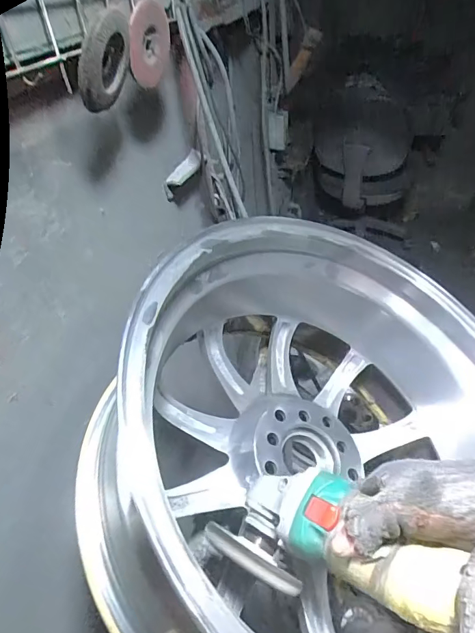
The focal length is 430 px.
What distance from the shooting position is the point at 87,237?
54.3 centimetres

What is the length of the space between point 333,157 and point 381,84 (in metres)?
0.319

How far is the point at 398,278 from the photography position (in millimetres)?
540

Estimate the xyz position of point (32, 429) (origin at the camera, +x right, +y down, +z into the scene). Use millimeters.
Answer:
(-236, 130, 491)

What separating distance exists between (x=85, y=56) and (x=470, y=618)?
1.718ft

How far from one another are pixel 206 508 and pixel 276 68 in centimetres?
107.6

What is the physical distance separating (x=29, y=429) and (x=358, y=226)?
168.0 centimetres

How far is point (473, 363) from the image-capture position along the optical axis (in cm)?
52.8

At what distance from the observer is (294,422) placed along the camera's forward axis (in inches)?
19.60

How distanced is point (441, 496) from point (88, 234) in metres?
0.473

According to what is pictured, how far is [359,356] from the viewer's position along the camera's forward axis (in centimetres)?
60.0

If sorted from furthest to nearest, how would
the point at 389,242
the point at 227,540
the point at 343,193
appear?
the point at 389,242 > the point at 343,193 > the point at 227,540

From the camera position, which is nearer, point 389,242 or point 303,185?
point 303,185

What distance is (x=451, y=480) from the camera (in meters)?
0.295

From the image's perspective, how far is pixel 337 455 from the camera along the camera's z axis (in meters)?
0.495

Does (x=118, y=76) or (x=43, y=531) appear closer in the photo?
(x=118, y=76)

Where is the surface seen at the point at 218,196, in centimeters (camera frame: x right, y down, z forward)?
(-3.7, -23.0, 82.0)

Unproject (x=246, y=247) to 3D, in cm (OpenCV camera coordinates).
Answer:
(1.0, -7.6, 47.2)

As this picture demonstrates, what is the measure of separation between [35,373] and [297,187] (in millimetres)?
1346

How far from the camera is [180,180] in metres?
0.690

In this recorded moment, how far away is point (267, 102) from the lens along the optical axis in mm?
1148

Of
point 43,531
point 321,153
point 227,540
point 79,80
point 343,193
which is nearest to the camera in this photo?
point 227,540

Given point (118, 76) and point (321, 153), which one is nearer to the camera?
point (118, 76)
